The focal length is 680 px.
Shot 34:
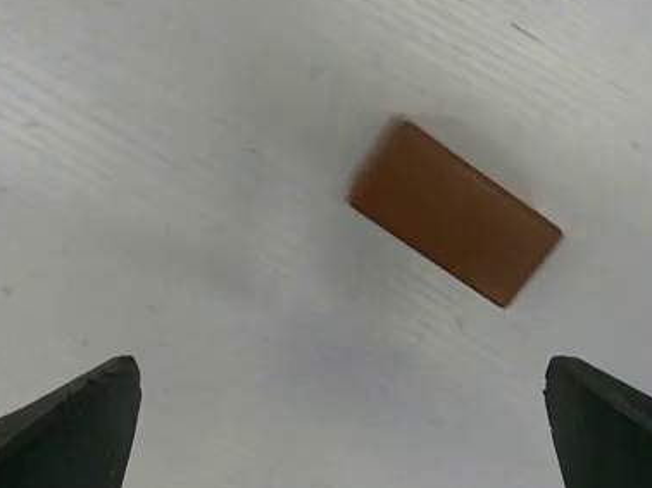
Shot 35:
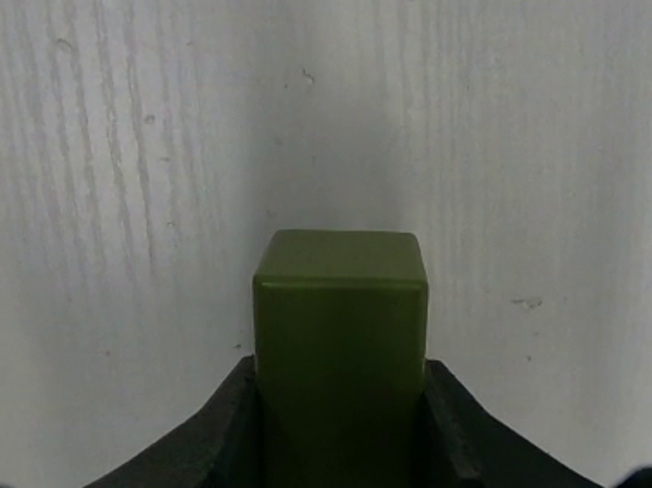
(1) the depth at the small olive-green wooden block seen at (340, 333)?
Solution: approx. 11.5 centimeters
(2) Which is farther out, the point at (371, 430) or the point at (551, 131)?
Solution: the point at (551, 131)
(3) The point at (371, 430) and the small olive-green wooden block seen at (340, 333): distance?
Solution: approx. 2.0 centimeters
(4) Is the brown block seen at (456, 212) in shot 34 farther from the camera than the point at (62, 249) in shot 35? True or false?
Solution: true
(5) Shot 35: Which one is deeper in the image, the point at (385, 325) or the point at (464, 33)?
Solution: the point at (464, 33)
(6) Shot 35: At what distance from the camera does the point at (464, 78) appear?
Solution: approx. 13.9 centimeters
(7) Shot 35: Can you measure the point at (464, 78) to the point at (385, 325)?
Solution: approx. 5.6 centimeters
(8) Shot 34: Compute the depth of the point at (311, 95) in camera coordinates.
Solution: approx. 21.3 centimeters
